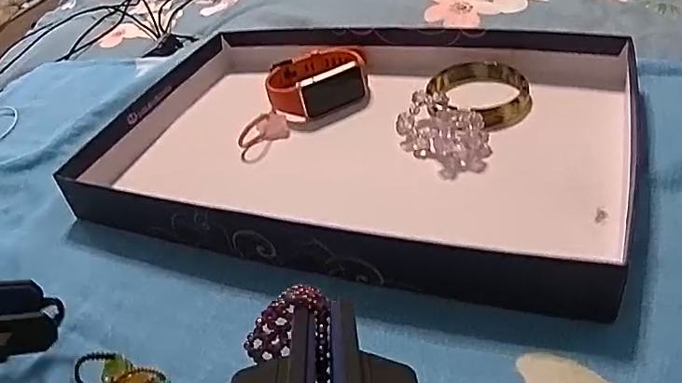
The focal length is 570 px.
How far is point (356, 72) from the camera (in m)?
0.349
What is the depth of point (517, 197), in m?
0.259
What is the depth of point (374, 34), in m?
0.377
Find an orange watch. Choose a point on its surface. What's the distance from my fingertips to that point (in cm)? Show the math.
Where the fingertips would meet: at (321, 336), depth ≈ 12.9 cm
Orange watch: at (311, 86), depth ≈ 34.0 cm
Ahead = object depth - fingertip depth = 34.0 - 12.9 = 21.1 cm
Right of the fingertips ≈ -0.4 cm
Down from the fingertips ≈ -9.2 cm
Total distance = sqrt(ahead^2 + right^2 + down^2) = sqrt(21.1^2 + (-0.4)^2 + (-9.2)^2) = 23.0 cm
